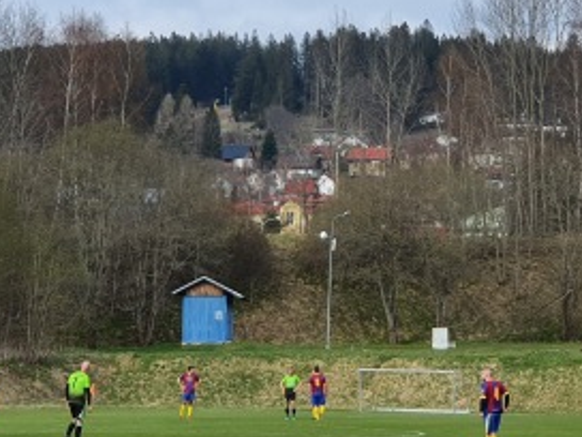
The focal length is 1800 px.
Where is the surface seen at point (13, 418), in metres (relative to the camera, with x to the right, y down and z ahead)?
(-9.04, 6.54, 59.64)

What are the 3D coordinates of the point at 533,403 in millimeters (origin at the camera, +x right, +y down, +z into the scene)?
(10039, 7665, 73951)

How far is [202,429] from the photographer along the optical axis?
174 feet

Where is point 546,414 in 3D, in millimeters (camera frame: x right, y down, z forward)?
(9903, 7597, 69260)

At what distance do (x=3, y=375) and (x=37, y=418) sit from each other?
57.1ft

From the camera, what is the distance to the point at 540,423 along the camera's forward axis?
193 ft

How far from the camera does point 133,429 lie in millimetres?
52974

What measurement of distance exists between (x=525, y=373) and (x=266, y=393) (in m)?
11.6

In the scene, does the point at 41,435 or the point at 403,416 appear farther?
the point at 403,416

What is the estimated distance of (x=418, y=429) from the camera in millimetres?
53233

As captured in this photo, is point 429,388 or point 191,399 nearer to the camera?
point 191,399

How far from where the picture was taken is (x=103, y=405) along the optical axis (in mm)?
76087

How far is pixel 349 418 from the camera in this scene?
62.0 meters

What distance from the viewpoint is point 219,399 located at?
79.1m

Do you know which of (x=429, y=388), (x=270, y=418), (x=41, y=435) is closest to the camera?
(x=41, y=435)

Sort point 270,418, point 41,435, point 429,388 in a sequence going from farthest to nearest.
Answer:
point 429,388
point 270,418
point 41,435

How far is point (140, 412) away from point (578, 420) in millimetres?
17254

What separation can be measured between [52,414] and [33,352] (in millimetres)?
17249

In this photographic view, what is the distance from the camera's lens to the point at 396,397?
77.1 metres

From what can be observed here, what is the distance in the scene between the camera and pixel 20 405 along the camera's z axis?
74038 mm

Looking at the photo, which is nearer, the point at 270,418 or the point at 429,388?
the point at 270,418

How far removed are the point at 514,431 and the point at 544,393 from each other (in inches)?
898

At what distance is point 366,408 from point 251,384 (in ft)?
24.4
